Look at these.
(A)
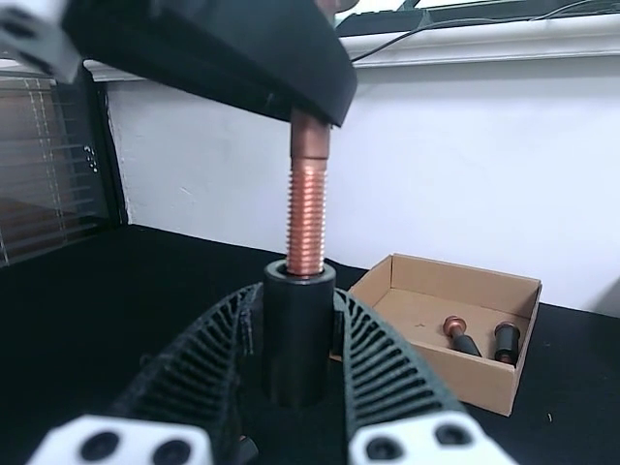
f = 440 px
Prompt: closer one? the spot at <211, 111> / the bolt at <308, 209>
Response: the bolt at <308, 209>

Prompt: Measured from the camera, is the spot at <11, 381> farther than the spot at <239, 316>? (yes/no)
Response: yes

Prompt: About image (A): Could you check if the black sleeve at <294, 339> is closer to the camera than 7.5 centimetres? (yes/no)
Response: no

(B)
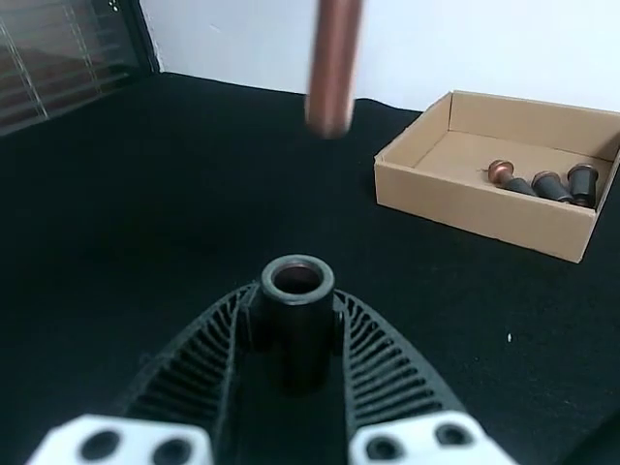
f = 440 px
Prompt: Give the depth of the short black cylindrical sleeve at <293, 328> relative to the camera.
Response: 11.4 centimetres

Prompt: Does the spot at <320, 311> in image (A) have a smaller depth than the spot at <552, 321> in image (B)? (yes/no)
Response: yes

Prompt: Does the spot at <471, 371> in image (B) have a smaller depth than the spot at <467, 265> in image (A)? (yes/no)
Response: yes

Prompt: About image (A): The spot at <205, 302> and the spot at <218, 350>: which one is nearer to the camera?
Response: the spot at <218, 350>

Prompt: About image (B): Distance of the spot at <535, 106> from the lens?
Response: 37.9 centimetres

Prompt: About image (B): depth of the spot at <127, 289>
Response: 31.2 centimetres

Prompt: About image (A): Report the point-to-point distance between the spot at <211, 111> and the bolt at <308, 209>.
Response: 52.1 centimetres

